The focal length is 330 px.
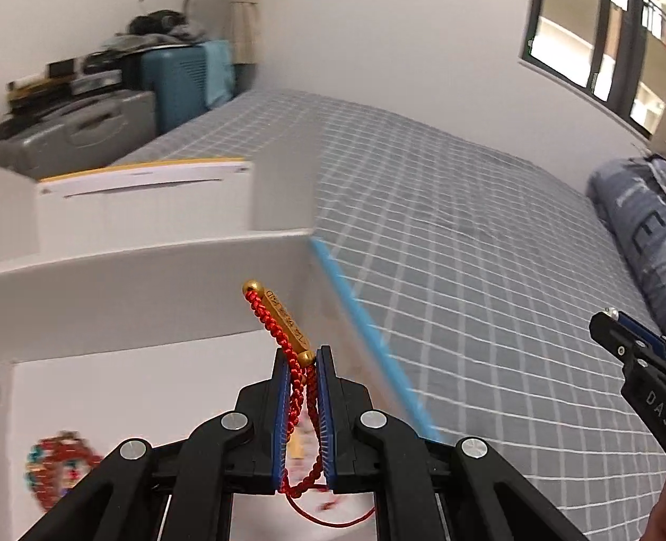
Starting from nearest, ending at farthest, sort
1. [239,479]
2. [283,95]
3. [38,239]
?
[239,479] → [38,239] → [283,95]

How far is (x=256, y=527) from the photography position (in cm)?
18.5

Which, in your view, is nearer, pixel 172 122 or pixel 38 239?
pixel 38 239

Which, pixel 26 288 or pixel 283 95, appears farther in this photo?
pixel 283 95

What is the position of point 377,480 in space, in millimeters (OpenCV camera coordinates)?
(11, 46, 62)

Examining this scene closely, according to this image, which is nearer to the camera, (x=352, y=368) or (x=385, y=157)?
(x=352, y=368)

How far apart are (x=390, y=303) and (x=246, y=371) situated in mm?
203

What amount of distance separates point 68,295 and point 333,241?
0.374m

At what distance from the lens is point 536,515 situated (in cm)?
4.3

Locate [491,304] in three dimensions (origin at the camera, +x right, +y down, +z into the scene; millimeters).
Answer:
(247, 51, 461)

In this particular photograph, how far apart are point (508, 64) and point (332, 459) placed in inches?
50.36

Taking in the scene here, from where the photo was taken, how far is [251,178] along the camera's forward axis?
0.470 m

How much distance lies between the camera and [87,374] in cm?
23.7

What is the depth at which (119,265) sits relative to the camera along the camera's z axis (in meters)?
0.214

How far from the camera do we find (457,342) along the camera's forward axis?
38.1 centimetres

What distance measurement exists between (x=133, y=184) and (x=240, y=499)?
415 mm

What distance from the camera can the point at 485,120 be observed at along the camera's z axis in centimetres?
101.2

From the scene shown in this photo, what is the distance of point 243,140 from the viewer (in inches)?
30.53

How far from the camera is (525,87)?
0.889 meters

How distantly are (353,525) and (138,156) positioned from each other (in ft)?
2.613

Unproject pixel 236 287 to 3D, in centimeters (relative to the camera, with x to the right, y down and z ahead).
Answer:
(-8.5, 1.5, 28.2)

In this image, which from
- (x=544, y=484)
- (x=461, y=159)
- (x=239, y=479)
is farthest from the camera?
(x=461, y=159)

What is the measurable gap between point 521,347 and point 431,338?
0.151 meters
